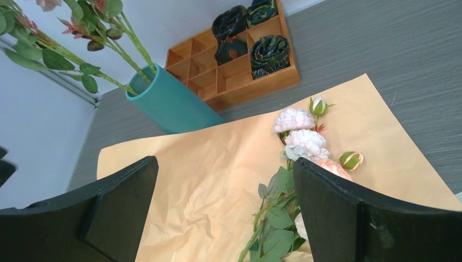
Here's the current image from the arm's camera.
(1) If the image's left-right axis were kept as is, which side of the rose located at column 296, row 119 would the teal vase be on: right or left?
Solution: left
(2) Sweeping the teal vase farther from the rose located at column 296, row 119: fingers go on which side of the teal vase, right or left, in the camera view?
Solution: right
